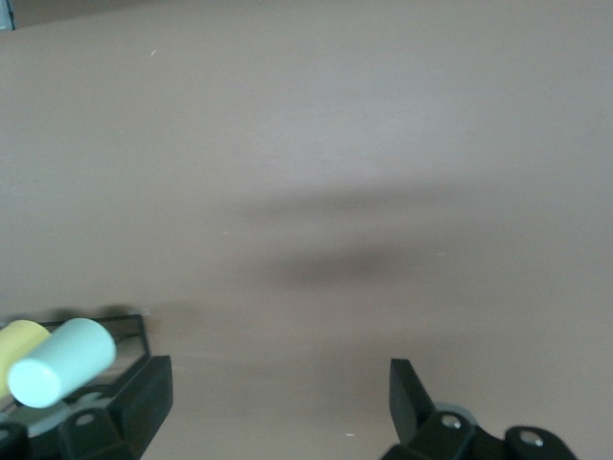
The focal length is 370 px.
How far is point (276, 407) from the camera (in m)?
0.55
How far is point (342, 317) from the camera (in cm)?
51.1
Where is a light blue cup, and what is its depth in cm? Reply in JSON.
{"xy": [79, 349], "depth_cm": 42.2}
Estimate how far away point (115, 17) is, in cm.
46.4
